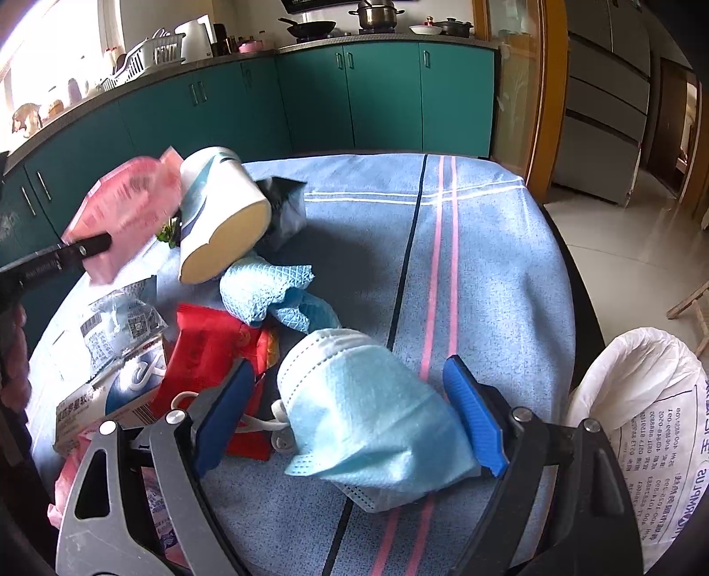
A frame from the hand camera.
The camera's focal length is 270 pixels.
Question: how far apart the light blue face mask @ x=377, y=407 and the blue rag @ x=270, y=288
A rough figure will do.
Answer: 3 inches

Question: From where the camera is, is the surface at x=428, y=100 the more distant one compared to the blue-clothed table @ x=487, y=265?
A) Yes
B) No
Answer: A

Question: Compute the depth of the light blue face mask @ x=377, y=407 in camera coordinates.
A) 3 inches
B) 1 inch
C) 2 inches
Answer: A

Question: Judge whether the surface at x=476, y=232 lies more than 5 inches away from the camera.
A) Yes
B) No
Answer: A

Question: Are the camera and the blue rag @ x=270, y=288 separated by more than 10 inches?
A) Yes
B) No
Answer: B

